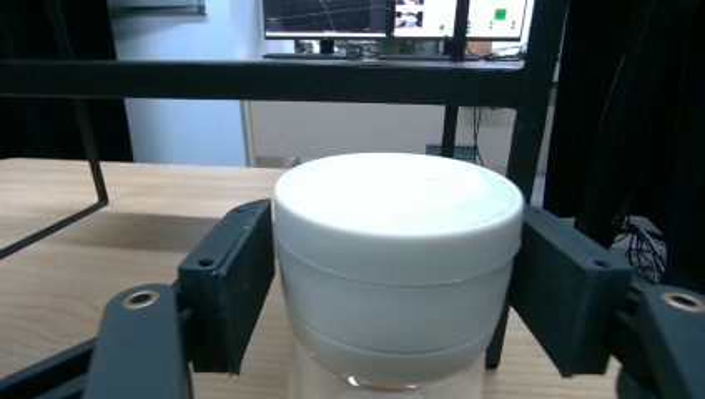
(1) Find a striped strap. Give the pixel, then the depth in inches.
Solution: no striped strap visible
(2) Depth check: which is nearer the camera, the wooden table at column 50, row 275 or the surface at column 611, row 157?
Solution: the wooden table at column 50, row 275
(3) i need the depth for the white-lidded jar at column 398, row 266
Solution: roughly 2.5 inches
